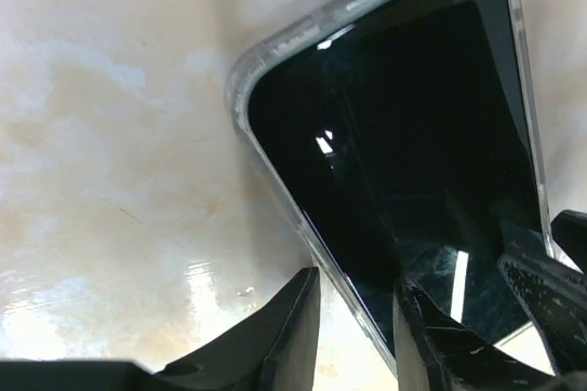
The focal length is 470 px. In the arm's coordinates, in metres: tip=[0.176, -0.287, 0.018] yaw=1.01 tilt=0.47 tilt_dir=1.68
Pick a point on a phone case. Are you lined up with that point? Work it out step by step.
Phone case: at (302, 35)
Spot straight below the gripper: (352, 284)
Error right in the image: about -0.011 m
Error up in the image: about 0.076 m
Image right, in the arm's axes = (cos(yaw), sin(yaw)) = (cos(1.01), sin(1.01)) = (0.532, 0.847)
Image up, in the arm's axes = (-sin(yaw), cos(yaw)) = (-0.847, 0.532)
Move = error right * image right + error up * image up = -0.011 * (0.532, 0.847) + 0.076 * (-0.847, 0.532) = (-0.070, 0.031) m
Target = tip + move = (0.176, -0.287) + (-0.070, 0.031) = (0.106, -0.256) m
Length of the move = sqrt((-0.070)^2 + 0.031^2) = 0.077 m
Lined up (within 0.02 m)? 0.077 >= 0.02, so no
